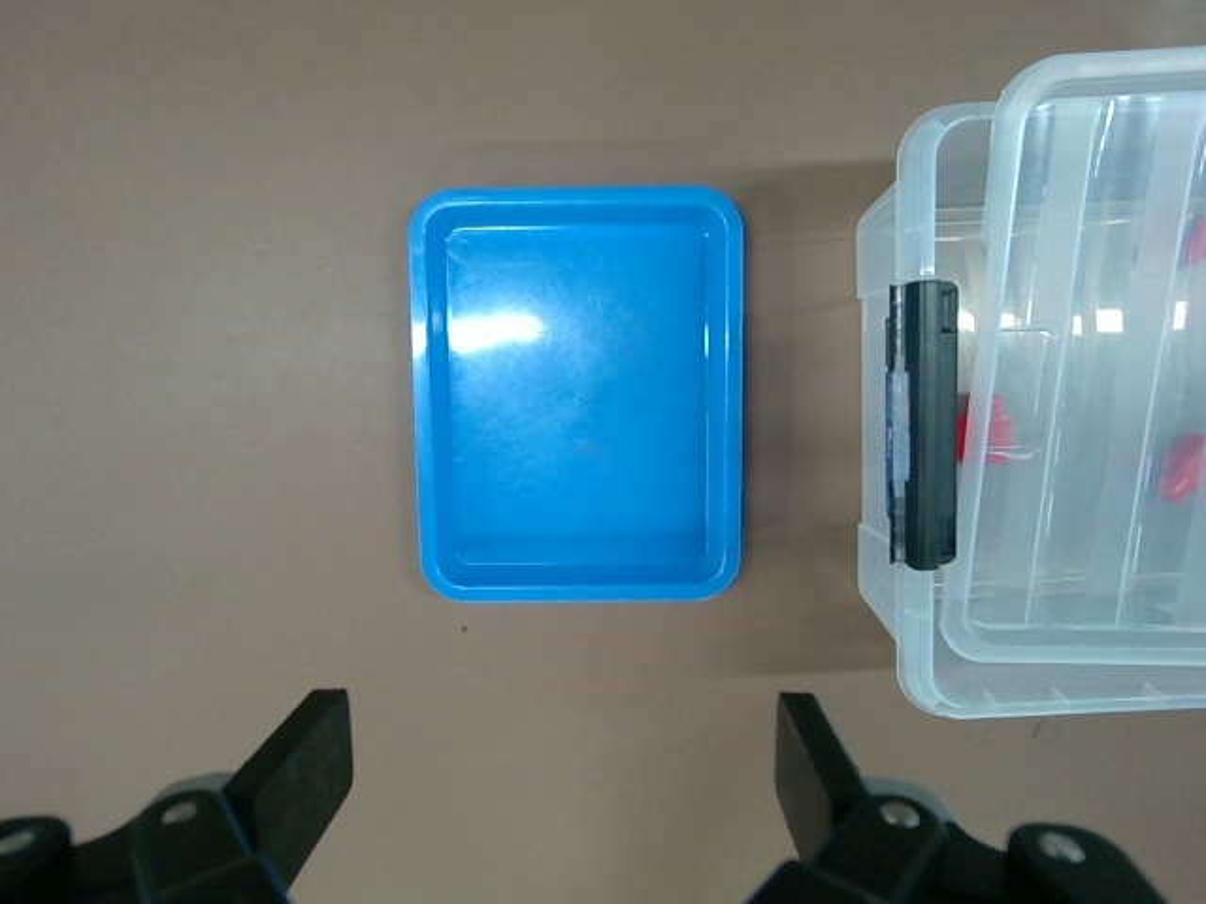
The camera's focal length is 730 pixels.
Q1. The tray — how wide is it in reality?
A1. 266 mm

